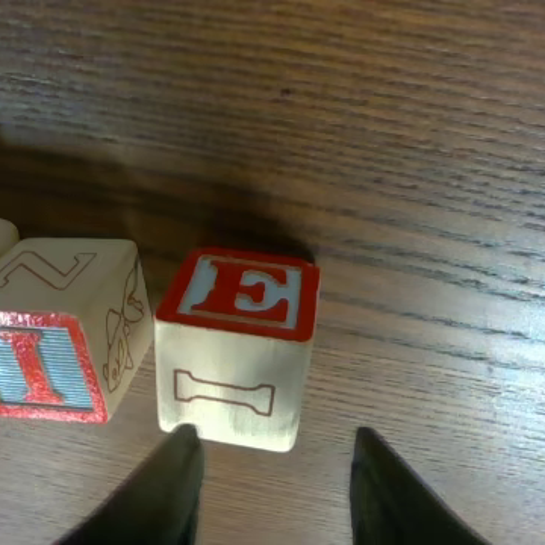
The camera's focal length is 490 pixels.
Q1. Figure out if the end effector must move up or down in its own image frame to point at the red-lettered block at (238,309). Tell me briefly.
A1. Up, toward the red-lettered block at (238,309).

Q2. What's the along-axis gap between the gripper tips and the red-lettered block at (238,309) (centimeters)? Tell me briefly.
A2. Close to 1 centimetre.

